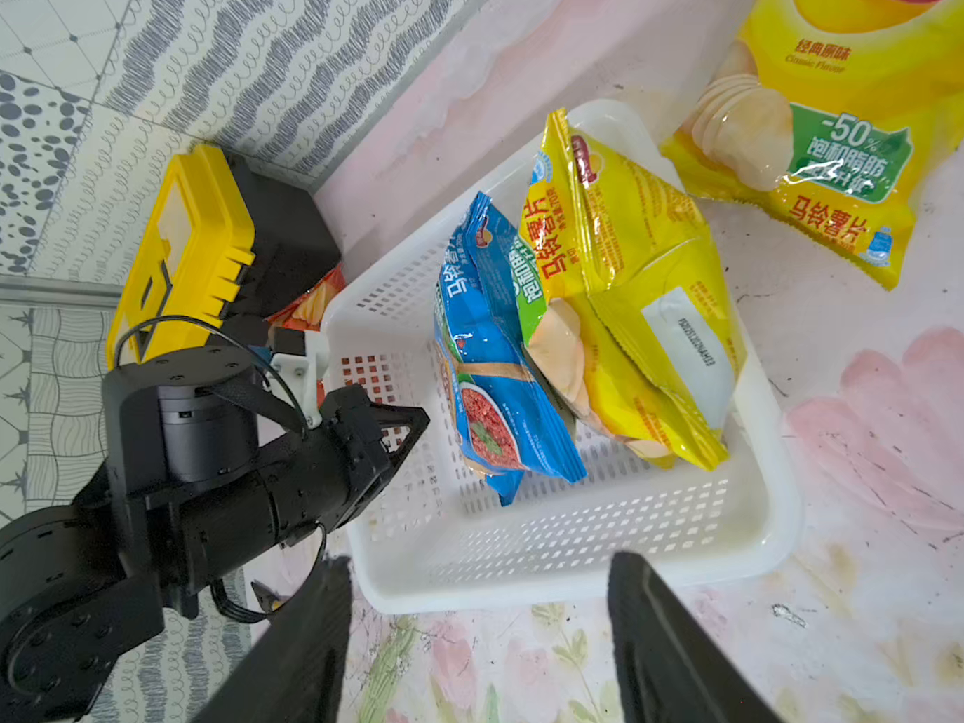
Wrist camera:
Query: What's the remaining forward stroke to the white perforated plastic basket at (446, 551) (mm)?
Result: approximately 230 mm
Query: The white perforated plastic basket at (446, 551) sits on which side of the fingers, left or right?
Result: left
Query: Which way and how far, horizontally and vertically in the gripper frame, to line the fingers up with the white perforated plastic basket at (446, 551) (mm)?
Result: 28 mm left, 284 mm down
